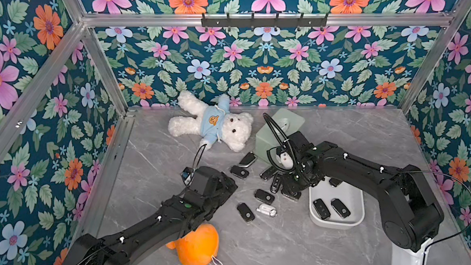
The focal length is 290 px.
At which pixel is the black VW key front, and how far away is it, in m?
(247, 215), 0.919 m
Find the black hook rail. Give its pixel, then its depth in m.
(278, 22), 0.934 m
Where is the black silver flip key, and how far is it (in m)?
(250, 159), 1.047 m
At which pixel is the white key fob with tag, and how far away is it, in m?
(271, 211), 0.931 m
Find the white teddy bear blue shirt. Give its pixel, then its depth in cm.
(217, 124), 106.7 cm
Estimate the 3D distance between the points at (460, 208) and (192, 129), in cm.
93.9
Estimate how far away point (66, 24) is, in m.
0.906
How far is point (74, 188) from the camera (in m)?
0.956
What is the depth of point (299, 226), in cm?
91.2
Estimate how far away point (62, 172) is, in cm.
89.5
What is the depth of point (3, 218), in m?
0.685
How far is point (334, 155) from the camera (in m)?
0.677
